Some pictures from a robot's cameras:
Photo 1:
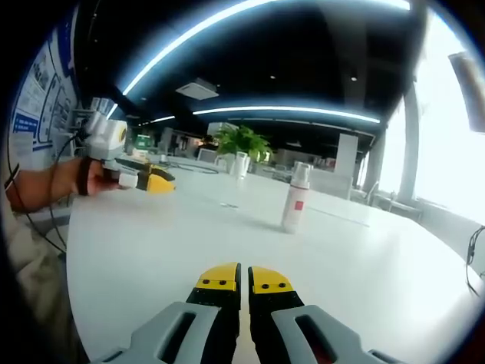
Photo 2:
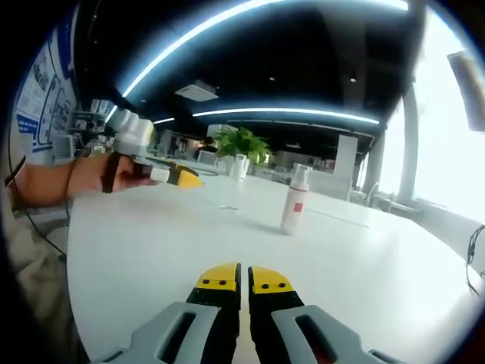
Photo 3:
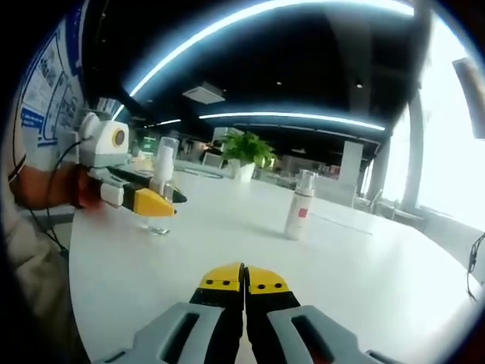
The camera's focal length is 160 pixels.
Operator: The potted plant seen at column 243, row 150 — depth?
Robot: 36.6 in
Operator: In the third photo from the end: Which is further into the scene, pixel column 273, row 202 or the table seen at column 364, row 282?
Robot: pixel column 273, row 202
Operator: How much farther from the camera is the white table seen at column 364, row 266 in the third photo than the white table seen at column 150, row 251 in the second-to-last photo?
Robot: 1.2 in
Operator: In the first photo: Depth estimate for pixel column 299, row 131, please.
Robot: 184.9 in
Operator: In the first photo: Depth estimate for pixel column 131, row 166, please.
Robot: 9.6 in
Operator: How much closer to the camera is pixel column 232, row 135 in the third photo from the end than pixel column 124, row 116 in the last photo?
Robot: 125.7 in
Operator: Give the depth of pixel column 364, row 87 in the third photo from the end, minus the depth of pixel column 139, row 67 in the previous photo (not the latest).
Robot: -18.8 in
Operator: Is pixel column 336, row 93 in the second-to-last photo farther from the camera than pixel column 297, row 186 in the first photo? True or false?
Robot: true
